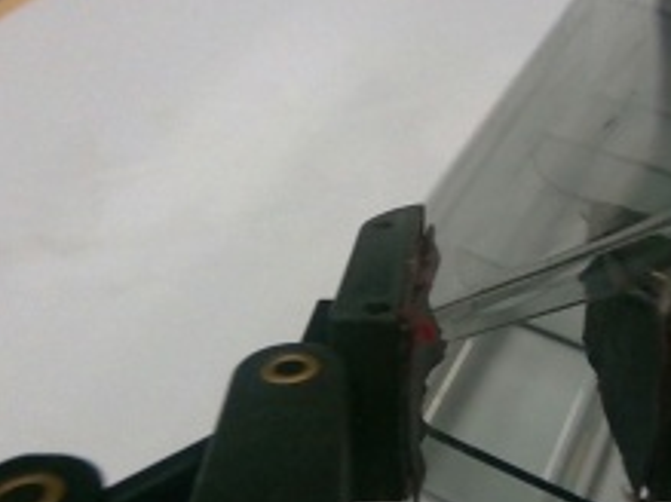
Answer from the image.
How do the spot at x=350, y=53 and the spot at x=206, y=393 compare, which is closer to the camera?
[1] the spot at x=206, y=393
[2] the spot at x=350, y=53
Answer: [1]
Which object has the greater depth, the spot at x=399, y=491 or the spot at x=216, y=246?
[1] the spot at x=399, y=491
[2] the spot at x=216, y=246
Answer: [2]
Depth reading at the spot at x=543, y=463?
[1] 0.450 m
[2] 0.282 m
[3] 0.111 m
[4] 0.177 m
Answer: [4]
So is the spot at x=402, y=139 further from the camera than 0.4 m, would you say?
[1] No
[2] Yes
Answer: [1]
